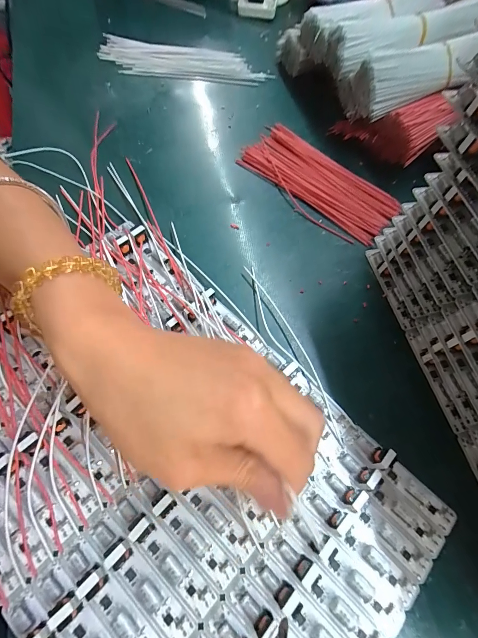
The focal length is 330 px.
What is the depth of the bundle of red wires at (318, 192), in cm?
30.2
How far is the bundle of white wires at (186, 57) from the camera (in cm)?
36.3
